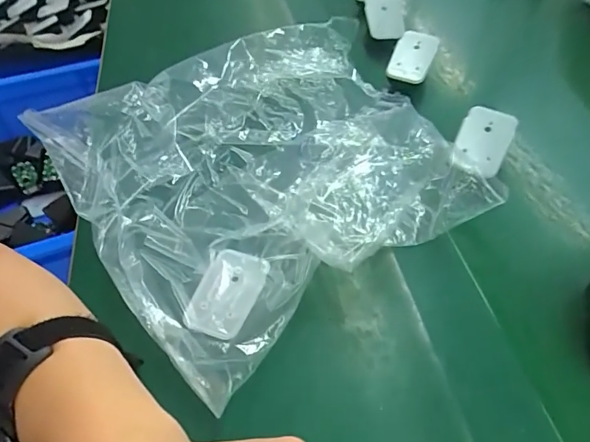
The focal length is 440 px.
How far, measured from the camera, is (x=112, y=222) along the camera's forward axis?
344mm

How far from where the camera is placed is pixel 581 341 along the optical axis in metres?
0.306

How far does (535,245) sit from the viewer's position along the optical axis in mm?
352

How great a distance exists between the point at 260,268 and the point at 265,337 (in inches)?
2.53

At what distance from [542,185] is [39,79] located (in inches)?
27.49

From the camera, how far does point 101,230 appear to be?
34.6 centimetres

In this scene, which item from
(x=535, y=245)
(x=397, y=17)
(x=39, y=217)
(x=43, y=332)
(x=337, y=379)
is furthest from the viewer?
(x=39, y=217)

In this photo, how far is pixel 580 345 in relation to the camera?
30.5 centimetres

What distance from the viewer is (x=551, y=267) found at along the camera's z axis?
342mm

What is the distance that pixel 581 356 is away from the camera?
11.86 inches

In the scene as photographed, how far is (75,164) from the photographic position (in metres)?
0.359

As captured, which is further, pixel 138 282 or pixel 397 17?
pixel 397 17

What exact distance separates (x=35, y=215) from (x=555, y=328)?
67.6cm

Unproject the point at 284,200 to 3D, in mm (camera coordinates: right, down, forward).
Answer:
(-9, -17, 367)

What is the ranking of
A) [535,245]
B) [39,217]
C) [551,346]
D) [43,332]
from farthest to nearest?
[39,217]
[535,245]
[551,346]
[43,332]

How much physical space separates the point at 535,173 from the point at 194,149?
12.09 inches

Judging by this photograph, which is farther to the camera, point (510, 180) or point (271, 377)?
point (510, 180)

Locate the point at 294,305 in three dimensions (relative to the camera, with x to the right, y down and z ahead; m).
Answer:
(0.000, 0.055, 0.283)

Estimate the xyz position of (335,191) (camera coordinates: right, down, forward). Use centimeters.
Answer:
(3.5, -2.5, 37.4)

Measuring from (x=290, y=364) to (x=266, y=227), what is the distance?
0.111 metres

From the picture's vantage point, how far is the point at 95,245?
344mm

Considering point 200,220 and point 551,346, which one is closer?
point 551,346

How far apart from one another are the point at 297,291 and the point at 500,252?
0.178 meters
